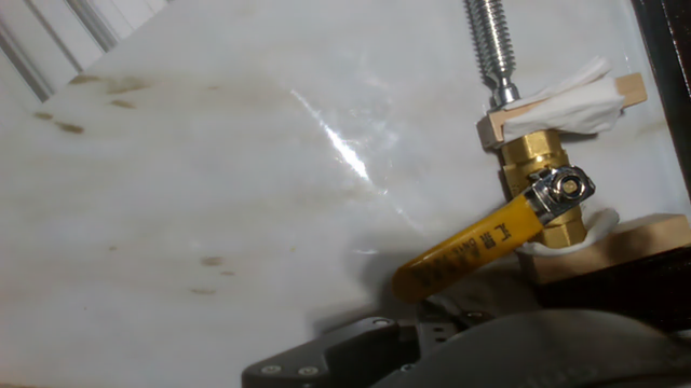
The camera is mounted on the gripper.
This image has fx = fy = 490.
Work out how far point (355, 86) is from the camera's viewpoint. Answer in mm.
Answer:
267 mm
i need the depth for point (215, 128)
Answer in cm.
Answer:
26.9 cm
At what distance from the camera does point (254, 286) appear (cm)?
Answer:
26.6 cm
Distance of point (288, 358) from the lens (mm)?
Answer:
112 mm
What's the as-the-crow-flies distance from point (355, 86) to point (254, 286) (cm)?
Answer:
12.2 cm
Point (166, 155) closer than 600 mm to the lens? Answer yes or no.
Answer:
yes
